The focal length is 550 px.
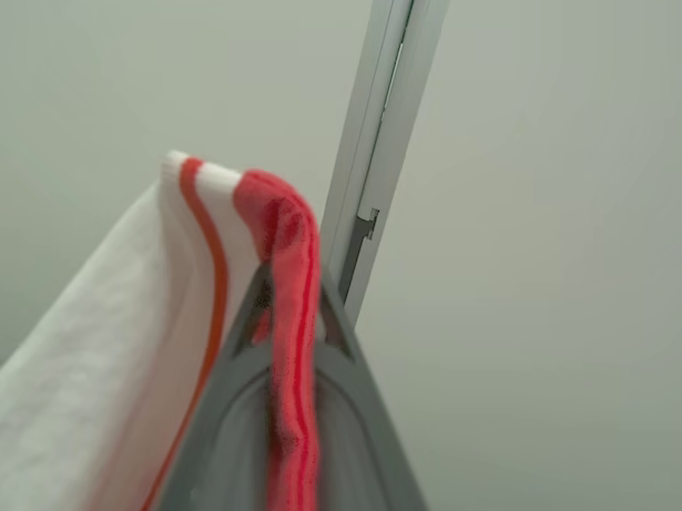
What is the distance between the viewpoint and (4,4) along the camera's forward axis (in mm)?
592

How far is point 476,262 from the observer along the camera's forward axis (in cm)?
56.5

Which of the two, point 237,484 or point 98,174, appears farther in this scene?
point 98,174

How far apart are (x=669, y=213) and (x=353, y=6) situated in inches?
13.92

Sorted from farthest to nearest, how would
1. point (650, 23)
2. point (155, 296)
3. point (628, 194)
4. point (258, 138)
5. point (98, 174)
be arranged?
1. point (98, 174)
2. point (258, 138)
3. point (628, 194)
4. point (650, 23)
5. point (155, 296)

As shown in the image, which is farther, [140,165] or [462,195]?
[140,165]

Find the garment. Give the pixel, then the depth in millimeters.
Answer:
[277,230], 93 millimeters

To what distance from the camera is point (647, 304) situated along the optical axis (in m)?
0.544

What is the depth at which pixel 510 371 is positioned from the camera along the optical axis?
0.591 metres

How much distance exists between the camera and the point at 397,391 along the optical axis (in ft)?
2.050

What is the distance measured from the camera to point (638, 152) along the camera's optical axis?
0.507 m

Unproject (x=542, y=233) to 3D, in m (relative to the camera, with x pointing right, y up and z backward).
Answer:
(0.195, 0.022, -0.544)

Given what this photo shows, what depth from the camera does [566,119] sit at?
511 mm

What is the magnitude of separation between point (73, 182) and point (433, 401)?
0.501 m

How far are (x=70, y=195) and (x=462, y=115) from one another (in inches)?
18.57

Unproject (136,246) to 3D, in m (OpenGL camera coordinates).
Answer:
(-0.038, 0.002, -0.097)

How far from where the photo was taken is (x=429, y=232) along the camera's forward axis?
22.30 inches

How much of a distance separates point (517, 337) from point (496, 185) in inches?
6.35
